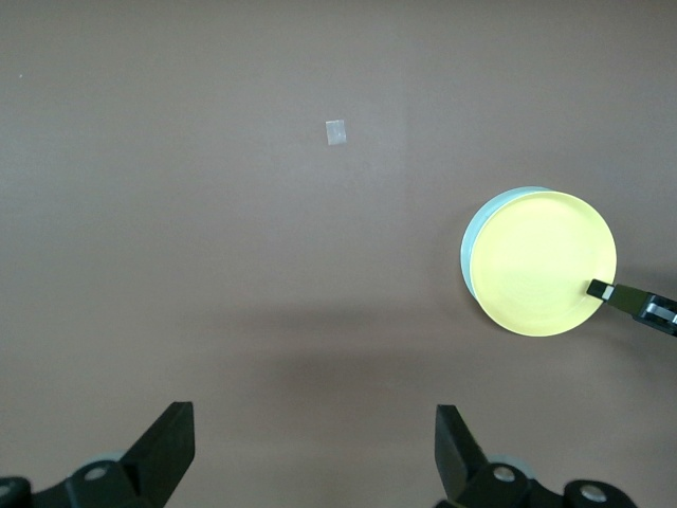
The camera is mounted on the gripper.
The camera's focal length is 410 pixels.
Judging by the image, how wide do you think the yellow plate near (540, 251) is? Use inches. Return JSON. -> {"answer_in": 6.2}
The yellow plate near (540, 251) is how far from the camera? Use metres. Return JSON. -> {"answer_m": 0.522}
